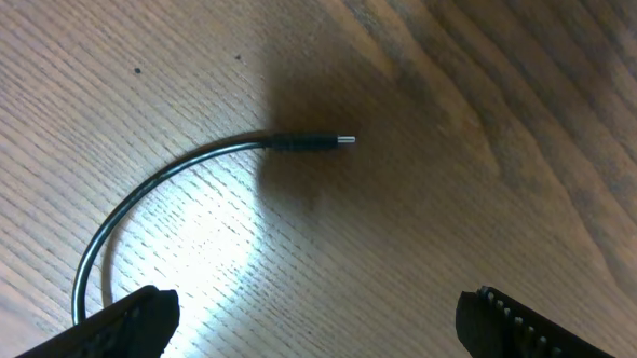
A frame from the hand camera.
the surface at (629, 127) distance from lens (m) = 0.14
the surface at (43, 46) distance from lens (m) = 0.14
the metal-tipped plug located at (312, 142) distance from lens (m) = 0.14
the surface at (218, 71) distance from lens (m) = 0.14
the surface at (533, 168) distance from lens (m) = 0.15
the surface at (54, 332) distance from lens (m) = 0.16
